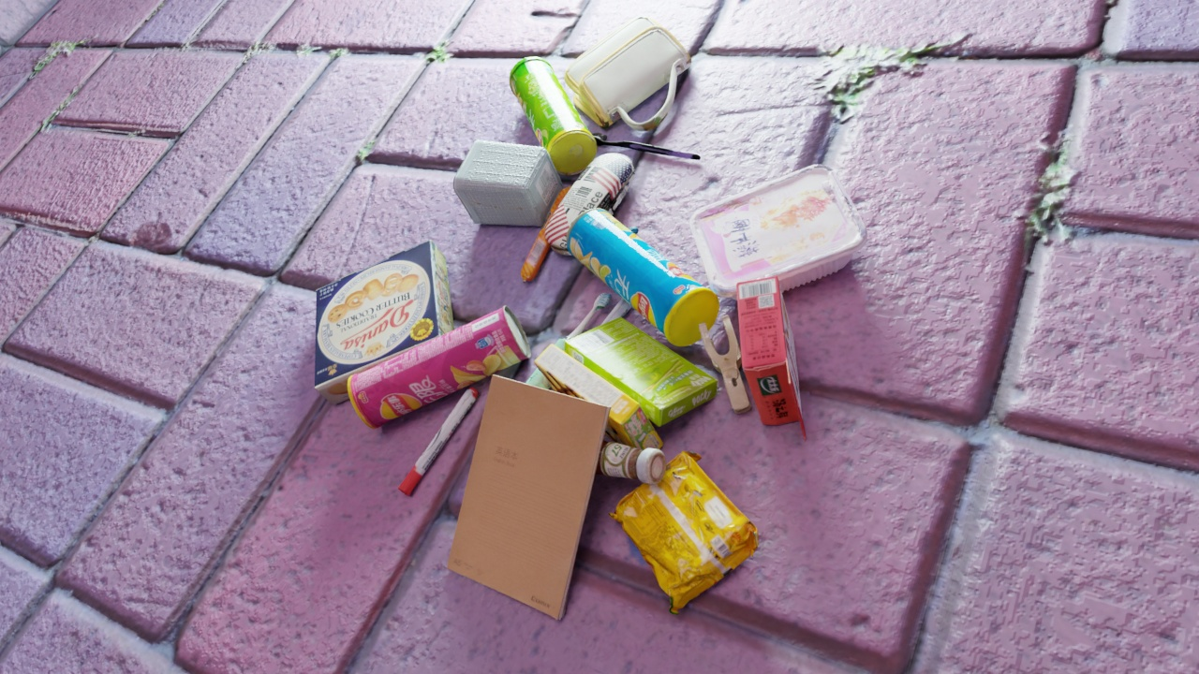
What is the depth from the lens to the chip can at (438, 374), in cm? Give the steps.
Opposite edges: (353, 406), (523, 330)
Physical span parallel to the image plane ≈ 22.2 cm
Span in pixels = √((523 − 353)² + (406 − 330)²) = 186 px
Focal length ≈ 860 px
Distance = focal length × physical span ÷ span in pixels = 860 × 22.2 ÷ 186 = 102.6 cm
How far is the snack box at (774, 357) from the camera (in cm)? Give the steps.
Opposite edges: (757, 280), (776, 425)
Physical span parallel to the image plane ≈ 14.5 cm
Span in pixels = √((776 − 757)² + (425 − 280)²) = 146 px
Distance = focal length × physical span ÷ span in pixels = 860 × 14.5 ÷ 146 = 85.4 cm
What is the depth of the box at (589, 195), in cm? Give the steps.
Opposite edges: (628, 156), (550, 246)
Physical span parallel to the image plane ≈ 15.4 cm
Span in pixels = √((628 − 550)² + (246 − 156)²) = 119 px
Distance = focal length × physical span ÷ span in pixels = 860 × 15.4 ÷ 119 = 111.3 cm
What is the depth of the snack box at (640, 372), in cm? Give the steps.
Opposite edges: (564, 345), (716, 392)
Physical span parallel to the image plane ≈ 17.3 cm
Span in pixels = √((716 − 564)² + (392 − 345)²) = 159 px
Distance = focal length × physical span ÷ span in pixels = 860 × 17.3 ÷ 159 = 93.6 cm
